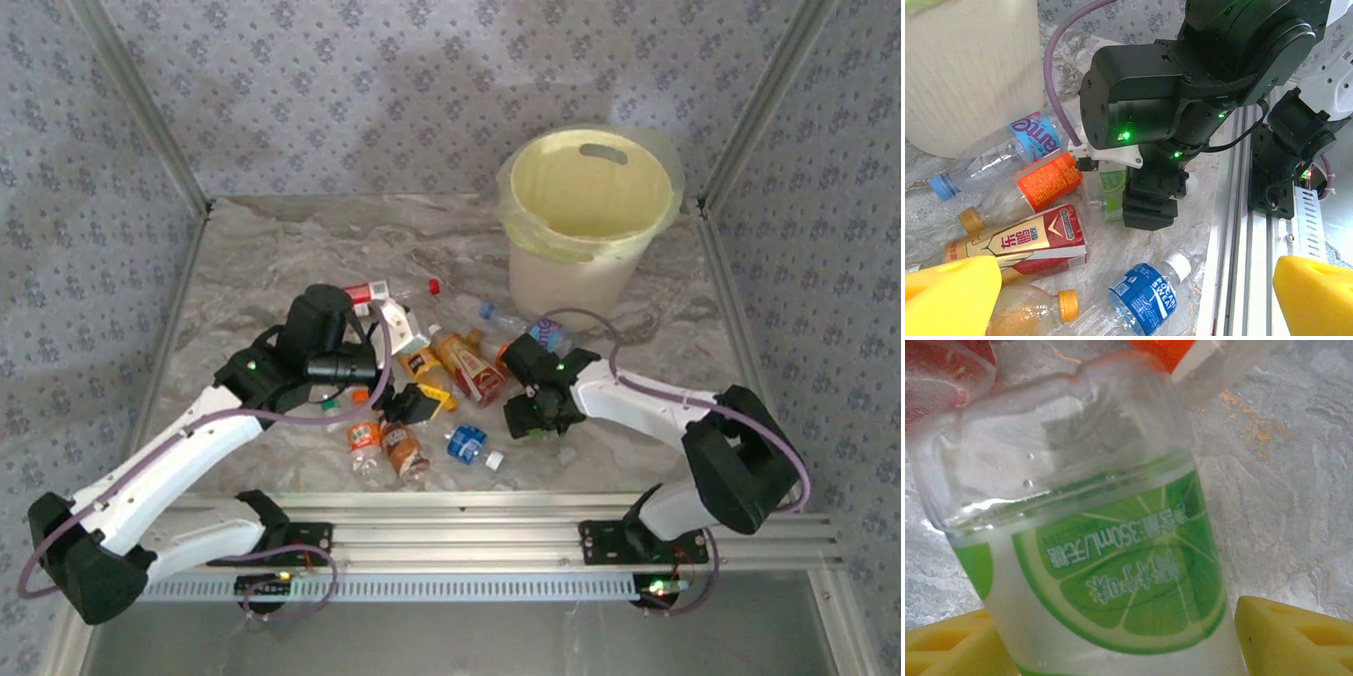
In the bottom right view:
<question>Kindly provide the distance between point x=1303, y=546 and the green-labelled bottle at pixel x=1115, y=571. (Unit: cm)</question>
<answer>roughly 9.6 centimetres</answer>
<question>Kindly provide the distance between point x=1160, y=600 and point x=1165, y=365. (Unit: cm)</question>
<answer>roughly 7.4 centimetres</answer>
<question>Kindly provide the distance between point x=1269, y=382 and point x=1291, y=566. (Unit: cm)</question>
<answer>roughly 7.5 centimetres</answer>
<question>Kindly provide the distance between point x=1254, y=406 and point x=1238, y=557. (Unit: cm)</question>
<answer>roughly 6.0 centimetres</answer>
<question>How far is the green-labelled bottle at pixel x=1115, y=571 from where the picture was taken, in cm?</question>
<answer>roughly 5.4 centimetres</answer>
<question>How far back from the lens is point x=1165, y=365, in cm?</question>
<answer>roughly 9.0 centimetres</answer>
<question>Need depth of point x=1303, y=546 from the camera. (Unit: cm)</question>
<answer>roughly 11.4 centimetres</answer>
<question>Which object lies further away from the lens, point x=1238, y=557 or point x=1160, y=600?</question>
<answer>point x=1238, y=557</answer>
